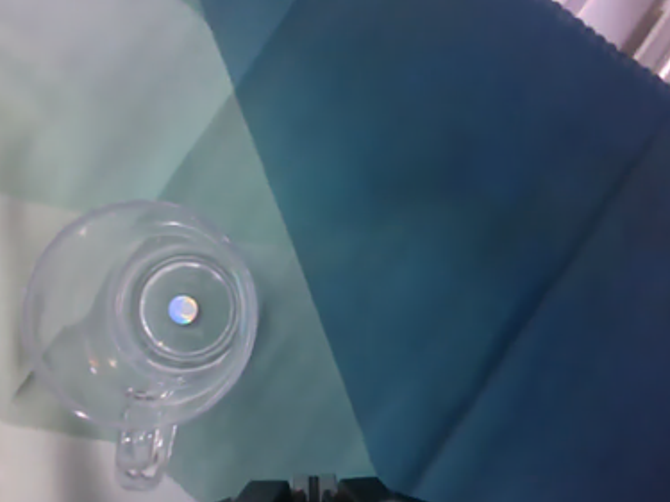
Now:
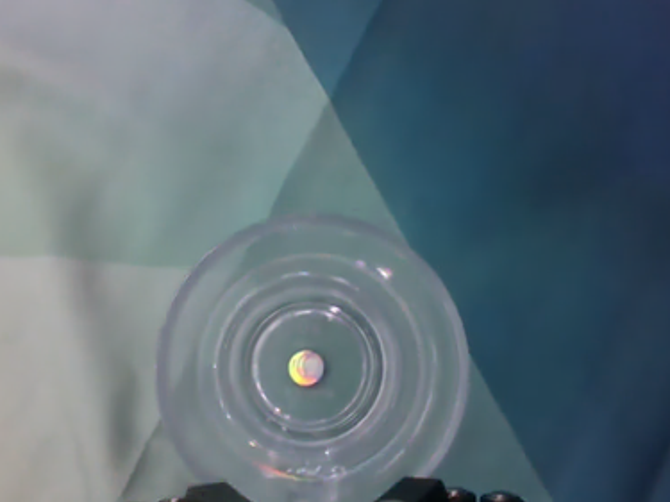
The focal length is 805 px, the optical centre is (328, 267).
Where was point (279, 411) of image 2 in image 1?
[156, 341]
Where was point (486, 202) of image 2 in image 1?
[351, 195]
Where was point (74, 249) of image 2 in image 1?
[5, 186]
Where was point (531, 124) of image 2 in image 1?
[399, 134]
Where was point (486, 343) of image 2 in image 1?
[332, 310]
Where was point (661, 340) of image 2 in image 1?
[475, 327]
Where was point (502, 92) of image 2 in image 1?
[380, 103]
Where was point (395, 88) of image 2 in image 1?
[291, 88]
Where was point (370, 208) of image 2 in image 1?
[255, 186]
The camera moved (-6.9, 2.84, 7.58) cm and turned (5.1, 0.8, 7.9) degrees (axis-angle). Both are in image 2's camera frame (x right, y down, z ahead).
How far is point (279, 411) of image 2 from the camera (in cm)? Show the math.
Same point in image 1: (156, 341)
Lens distortion: small
Corrected for the turn = (156, 341) rotated by (-5.1, -0.8, -7.9) degrees = (159, 438)
Disparity in x = 159 - 279 = -120 px
Pixels from centre = 159 - 328 = -169 px
Depth = (focal length × move right - pixels from centre × move ahead) / disparity = (805 × (-6.9) - (-169) × 7.58) / (-120) = (-5554.5 - (-1281.02)) / (-120) = -4273.48 / (-120) = 35.6 cm
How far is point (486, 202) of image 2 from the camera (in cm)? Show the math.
Same point in image 1: (351, 195)
Lens distortion: small
Corrected for the turn = (351, 195) rotated by (-5.1, -0.8, -7.9) degrees = (335, 265)
Disparity in x = 335 - 486 = -151 px
Pixels from centre = 335 - 328 = 7 px
Depth = (focal length × move right - pixels from centre × move ahead) / disparity = (805 × (-6.9) - 7 × 7.58) / (-151) = (-5554.5 - 53.06) / (-151) = -5607.56 / (-151) = 37.1 cm
